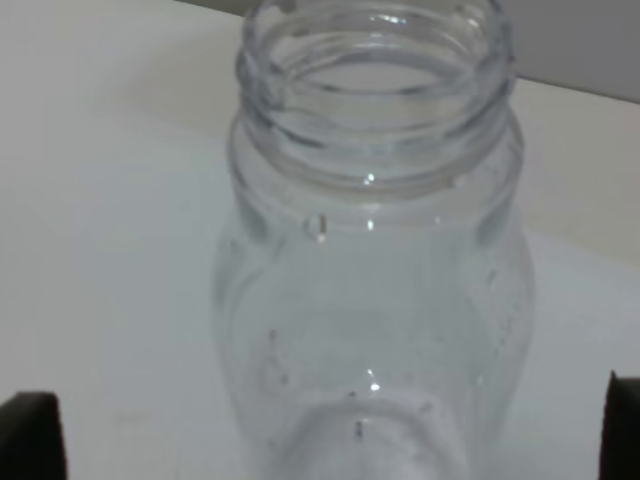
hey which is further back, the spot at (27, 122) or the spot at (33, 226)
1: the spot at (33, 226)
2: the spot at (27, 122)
2
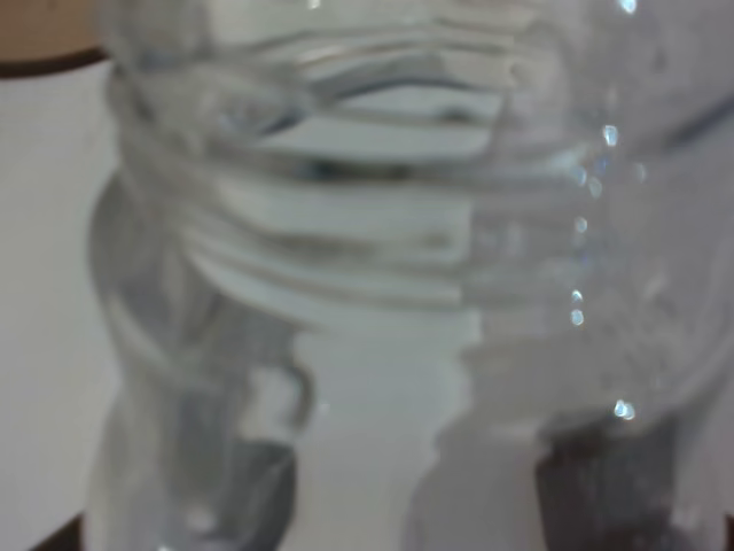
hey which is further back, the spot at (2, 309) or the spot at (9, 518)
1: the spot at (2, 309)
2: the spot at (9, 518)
2
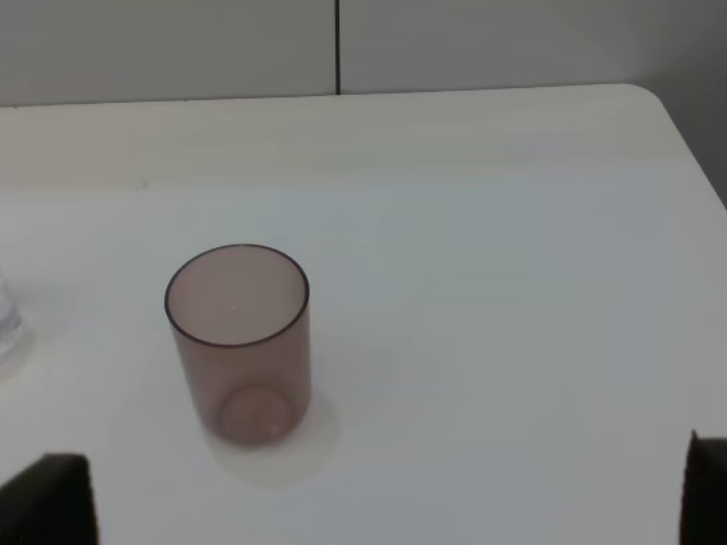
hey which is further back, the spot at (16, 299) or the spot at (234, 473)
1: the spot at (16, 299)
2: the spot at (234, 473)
1
